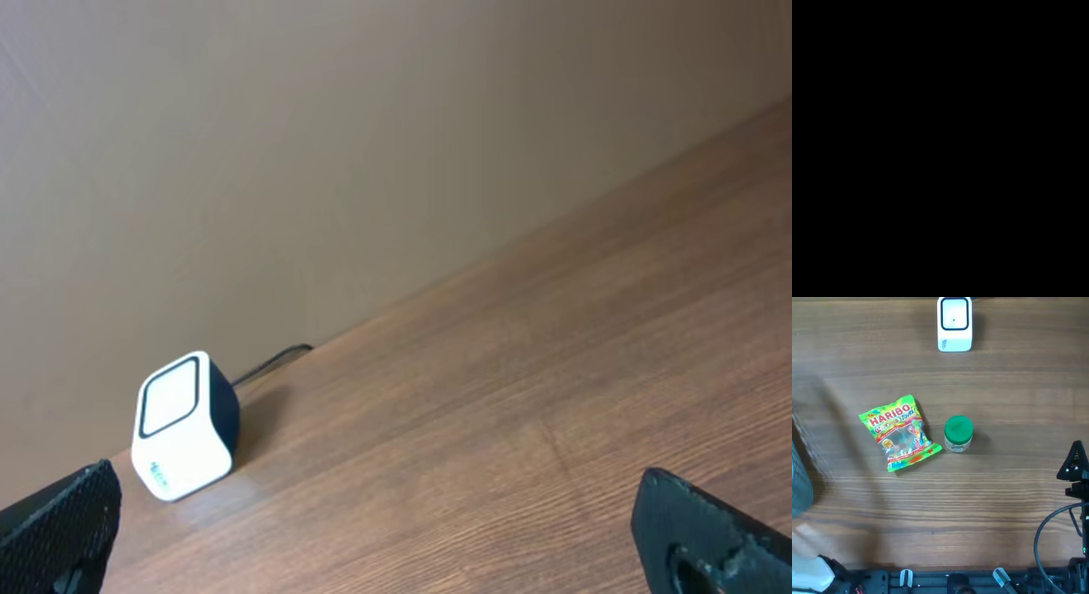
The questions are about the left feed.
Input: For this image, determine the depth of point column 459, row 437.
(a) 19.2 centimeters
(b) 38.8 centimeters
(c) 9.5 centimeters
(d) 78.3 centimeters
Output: (b)
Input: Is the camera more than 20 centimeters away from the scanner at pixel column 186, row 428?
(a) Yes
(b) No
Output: (a)
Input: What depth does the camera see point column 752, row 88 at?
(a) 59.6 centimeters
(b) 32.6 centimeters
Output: (a)
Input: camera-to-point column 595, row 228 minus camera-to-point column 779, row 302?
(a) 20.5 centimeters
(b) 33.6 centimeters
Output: (a)
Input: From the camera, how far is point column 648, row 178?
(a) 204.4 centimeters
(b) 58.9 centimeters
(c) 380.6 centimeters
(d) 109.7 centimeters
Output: (b)
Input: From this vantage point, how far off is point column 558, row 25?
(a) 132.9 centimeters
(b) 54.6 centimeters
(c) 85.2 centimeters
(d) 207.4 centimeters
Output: (b)
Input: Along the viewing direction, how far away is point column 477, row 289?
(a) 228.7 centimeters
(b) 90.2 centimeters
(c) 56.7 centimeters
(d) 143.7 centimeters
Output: (c)
